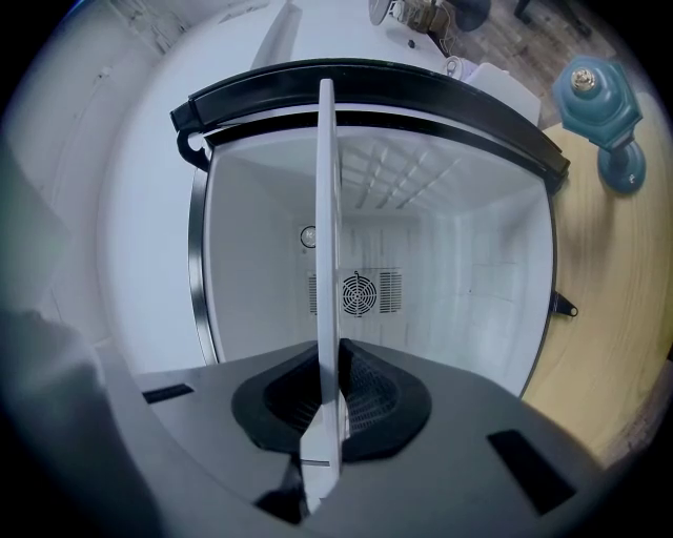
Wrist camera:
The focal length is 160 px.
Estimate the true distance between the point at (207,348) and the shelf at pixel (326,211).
They're about 149 mm apart.
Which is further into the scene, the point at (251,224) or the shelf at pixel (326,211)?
The point at (251,224) is deeper.
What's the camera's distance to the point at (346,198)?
I'd say 224 mm.
